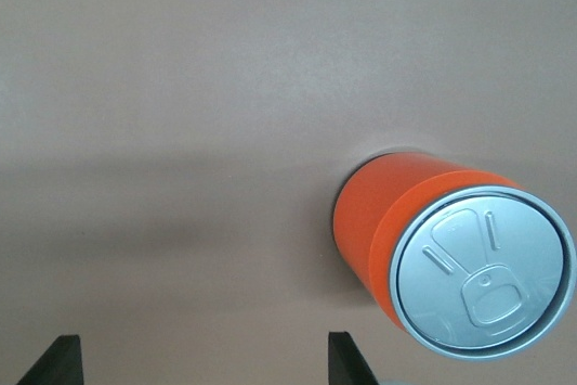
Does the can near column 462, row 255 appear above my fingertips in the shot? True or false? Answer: True.
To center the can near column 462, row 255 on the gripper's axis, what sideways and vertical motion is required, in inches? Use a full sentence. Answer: In the gripper's own frame, pointing the fingers straight at the can near column 462, row 255 calls for a shift of 8.5in right and 1.0in down.
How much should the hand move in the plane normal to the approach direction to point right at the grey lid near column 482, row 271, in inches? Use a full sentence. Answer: The alignment correction needed for the grey lid near column 482, row 271 in the gripper's own frame is 9.2in right and 1.6in down.
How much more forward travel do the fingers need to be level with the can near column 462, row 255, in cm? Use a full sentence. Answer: Along where the gripper points, the separation between its tips and the can near column 462, row 255 is 20.1cm.
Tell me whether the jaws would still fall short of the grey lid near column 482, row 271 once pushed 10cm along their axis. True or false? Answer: True
